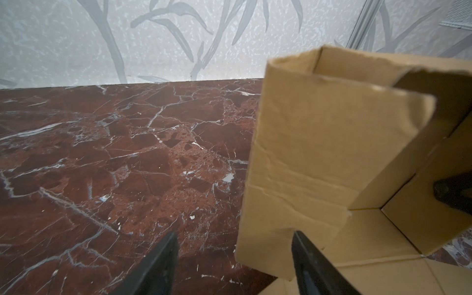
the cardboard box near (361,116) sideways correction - Right 0.044 m.
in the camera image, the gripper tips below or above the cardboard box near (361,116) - Below.
